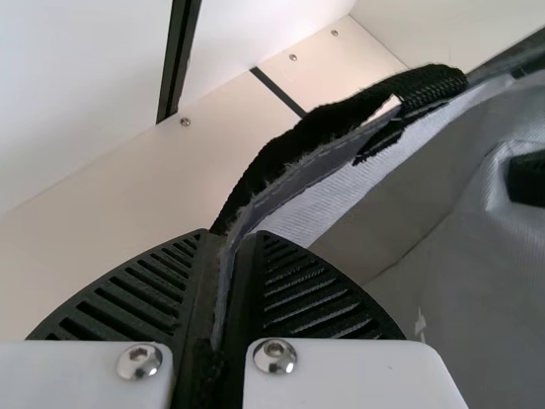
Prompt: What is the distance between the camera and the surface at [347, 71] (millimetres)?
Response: 703 mm

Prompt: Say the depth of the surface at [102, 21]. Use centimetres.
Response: 31.9 cm

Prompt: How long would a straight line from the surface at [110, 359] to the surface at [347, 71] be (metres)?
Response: 0.710 m

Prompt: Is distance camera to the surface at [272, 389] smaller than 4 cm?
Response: No

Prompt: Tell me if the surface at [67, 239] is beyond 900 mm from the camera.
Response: No

